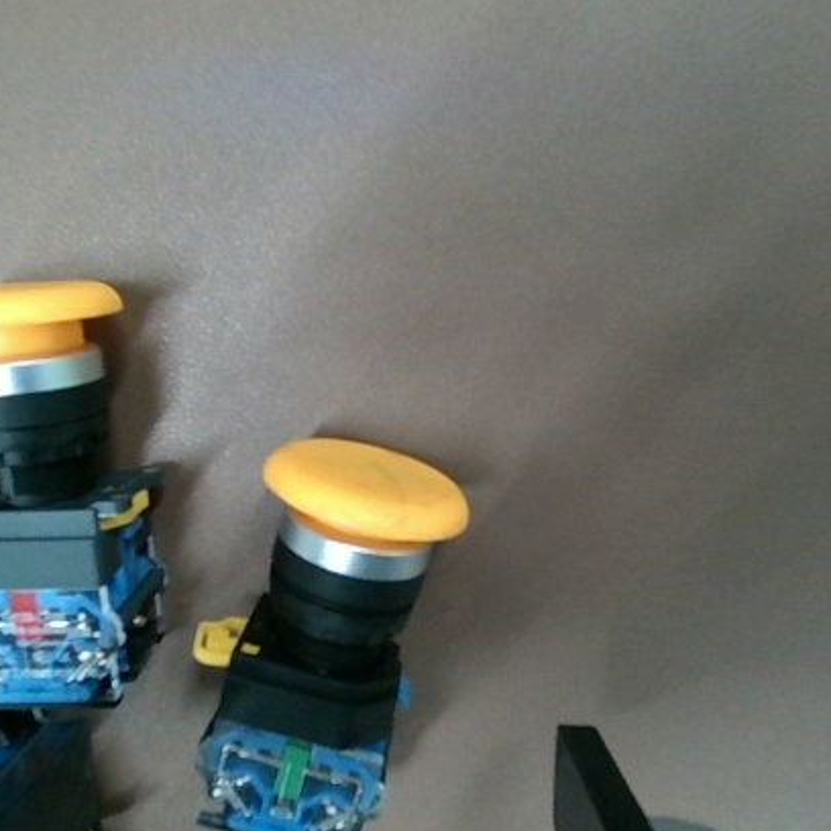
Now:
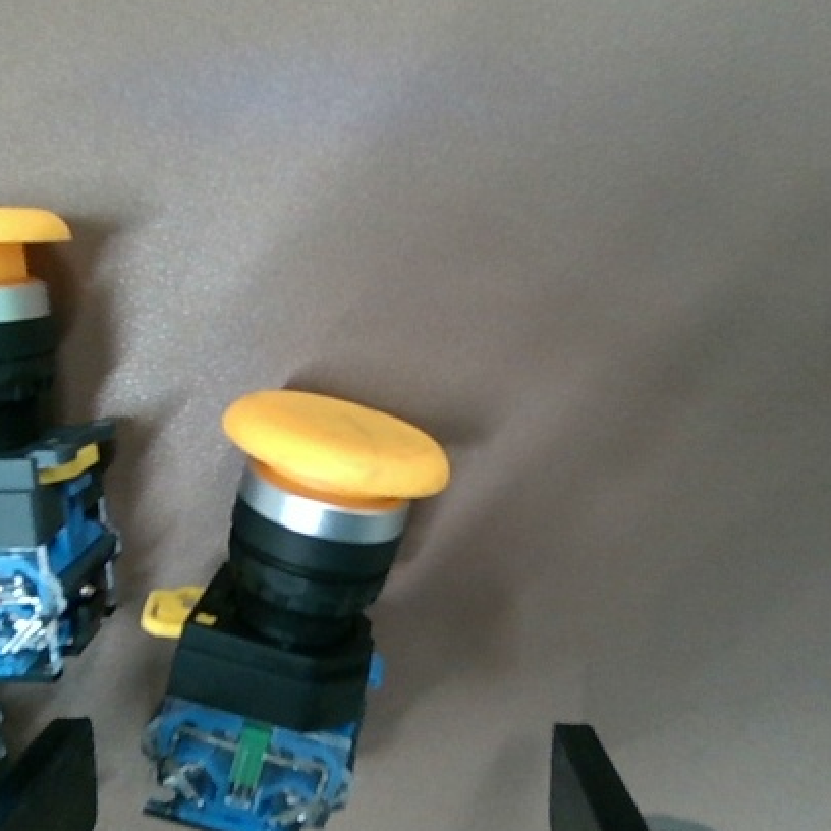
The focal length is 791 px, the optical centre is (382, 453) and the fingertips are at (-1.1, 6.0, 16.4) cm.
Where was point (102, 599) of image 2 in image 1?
[153, 628]
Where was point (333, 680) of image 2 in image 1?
[366, 702]
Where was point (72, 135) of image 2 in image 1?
[119, 208]
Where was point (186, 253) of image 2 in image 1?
[224, 313]
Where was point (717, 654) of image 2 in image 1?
[718, 649]
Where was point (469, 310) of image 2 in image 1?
[484, 358]
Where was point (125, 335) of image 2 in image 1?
[169, 387]
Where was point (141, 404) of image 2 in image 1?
[185, 449]
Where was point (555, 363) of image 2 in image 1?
[565, 385]
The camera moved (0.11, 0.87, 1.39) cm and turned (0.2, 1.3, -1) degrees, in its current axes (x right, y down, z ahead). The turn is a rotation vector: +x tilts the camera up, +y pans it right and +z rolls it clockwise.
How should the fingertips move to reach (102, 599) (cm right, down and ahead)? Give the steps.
Same point in image 1: (153, 628)
Lens distortion: small
With the camera's turn undone = (153, 628) rotated by (-0.2, -1.3, 1) degrees = (130, 628)
Disparity in y = 628 − 599 = 29 px
Pixels from centre = 628 − 453 = 175 px
Depth = (focal length × move down − pixels from centre × move ahead) / disparity = (791 × 0.87 − 175 × 1.39) / 29 = (688.17 − 243.25) / 29 = 444.92 / 29 = 15.3 cm
Right of the camera = (x − centre x) × depth / focal length = (102 − 382) × 15.3 / 791 = -5.4 cm
Down from the camera = (y − centre y) × depth / focal length = (599 − 453) × 15.3 / 791 = 2.8 cm
From the fingertips = (right, down, depth) − fingertips = (-5.4, 2.8, 15.3) − (-1.1, 6.0, 16.4) = (-4.3, -3.2, -1.1) cm
Between the fingers? no
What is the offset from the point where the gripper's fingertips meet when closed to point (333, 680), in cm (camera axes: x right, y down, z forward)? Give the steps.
Same point in image 1: (366, 702)
Lens distortion: small
With the camera's turn undone = (366, 702) rotated by (-0.2, -1.3, 1) degrees = (344, 705)
Disparity in y = 705 − 680 = 25 px
Pixels from centre = 705 − 453 = 252 px
Depth = (focal length × move down − pixels from centre × move ahead) / disparity = (791 × 0.87 − 252 × 1.39) / 25 = (688.17 − 350.28) / 25 = 337.89 / 25 = 13.5 cm
Right of the camera = (x − centre x) × depth / focal length = (333 − 382) × 13.5 / 791 = -0.8 cm
Down from the camera = (y − centre y) × depth / focal length = (680 − 453) × 13.5 / 791 = 3.9 cm
From the fingertips = (right, down, depth) − fingertips = (-0.8, 3.9, 13.5) − (-1.1, 6.0, 16.4) = (0.3, -2.1, -2.9) cm
Between the fingers? no
